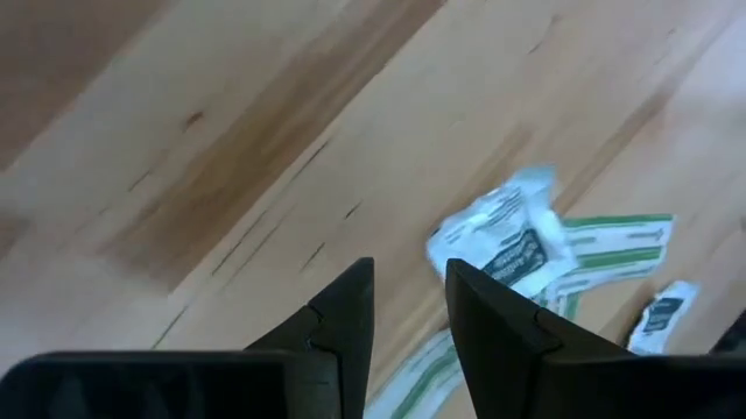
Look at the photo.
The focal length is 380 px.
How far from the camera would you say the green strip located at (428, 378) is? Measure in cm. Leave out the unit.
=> 15.6
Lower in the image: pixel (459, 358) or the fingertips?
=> pixel (459, 358)
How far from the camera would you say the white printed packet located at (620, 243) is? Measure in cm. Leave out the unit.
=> 17.7
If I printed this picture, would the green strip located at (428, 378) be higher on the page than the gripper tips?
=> no
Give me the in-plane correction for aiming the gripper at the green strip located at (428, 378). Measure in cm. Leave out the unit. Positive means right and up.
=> +1.2, -6.3
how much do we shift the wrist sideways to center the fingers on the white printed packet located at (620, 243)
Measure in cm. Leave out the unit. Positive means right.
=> +10.6
